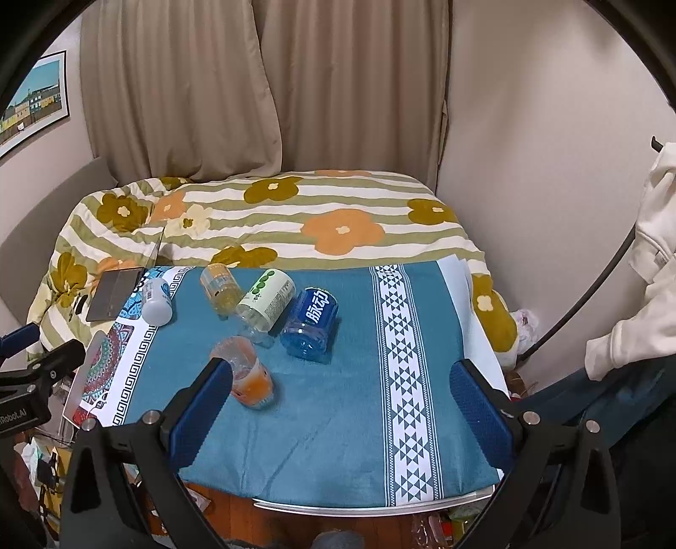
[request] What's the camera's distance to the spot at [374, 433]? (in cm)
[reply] 28.6
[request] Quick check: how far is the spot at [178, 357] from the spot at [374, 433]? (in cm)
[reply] 31.8
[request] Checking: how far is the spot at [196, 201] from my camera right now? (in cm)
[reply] 108.0
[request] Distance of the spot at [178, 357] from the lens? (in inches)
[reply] 13.8
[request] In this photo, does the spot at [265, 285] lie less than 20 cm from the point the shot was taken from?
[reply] no
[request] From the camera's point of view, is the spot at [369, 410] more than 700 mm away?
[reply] no
